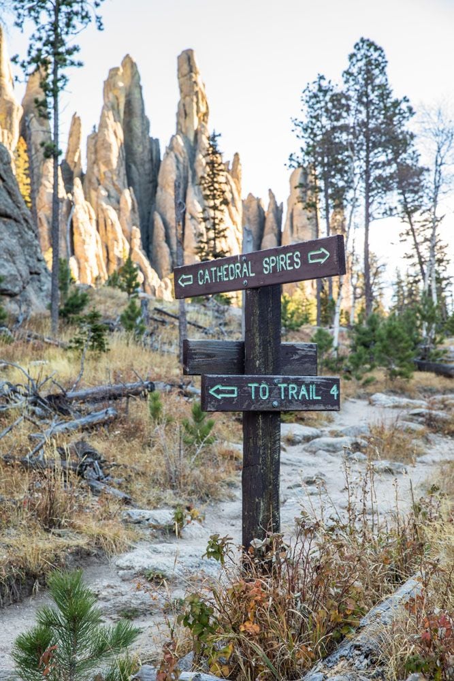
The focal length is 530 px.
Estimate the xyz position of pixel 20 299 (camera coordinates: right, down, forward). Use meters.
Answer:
(-5.46, -1.07, 14.12)

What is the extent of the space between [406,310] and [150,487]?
14.6m

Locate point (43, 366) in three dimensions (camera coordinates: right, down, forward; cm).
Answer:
(-297, 41, 864)

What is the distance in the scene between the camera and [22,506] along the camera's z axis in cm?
421

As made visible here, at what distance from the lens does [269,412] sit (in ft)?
10.0

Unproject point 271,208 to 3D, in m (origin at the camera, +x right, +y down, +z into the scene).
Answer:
(5.59, -16.64, 67.38)

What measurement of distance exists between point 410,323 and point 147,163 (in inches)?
2031

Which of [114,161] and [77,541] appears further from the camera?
[114,161]

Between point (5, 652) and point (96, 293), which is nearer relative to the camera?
point (5, 652)

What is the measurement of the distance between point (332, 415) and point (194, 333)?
6776 mm

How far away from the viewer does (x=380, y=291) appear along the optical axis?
171 ft

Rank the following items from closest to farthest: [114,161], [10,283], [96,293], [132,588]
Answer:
[132,588]
[10,283]
[96,293]
[114,161]

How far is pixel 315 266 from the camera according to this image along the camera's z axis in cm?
285

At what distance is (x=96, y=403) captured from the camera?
7309mm

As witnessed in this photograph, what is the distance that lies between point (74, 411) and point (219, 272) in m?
4.23

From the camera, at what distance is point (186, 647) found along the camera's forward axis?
261cm

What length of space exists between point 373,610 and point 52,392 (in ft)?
19.0

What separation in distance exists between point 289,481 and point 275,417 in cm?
400

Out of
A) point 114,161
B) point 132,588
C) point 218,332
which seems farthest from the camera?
point 114,161

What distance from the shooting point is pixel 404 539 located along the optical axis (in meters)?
3.14

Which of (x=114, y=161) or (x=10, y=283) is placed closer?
(x=10, y=283)

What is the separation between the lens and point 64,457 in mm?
5391

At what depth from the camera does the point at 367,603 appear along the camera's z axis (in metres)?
2.71
